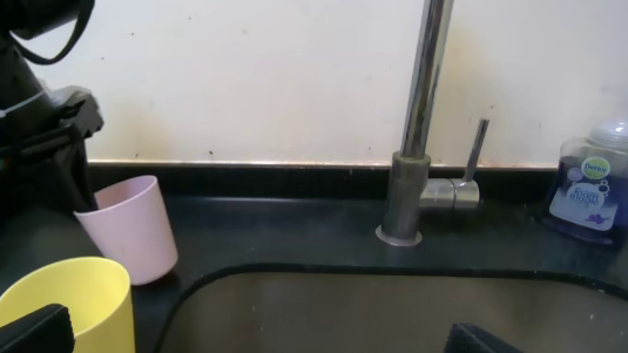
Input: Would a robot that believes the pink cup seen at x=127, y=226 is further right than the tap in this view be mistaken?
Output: Yes
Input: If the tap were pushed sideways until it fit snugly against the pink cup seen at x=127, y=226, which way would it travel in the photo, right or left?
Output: Left
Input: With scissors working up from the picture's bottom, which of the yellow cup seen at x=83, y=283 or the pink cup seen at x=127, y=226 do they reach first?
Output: The yellow cup
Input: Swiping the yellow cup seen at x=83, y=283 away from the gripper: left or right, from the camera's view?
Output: Left
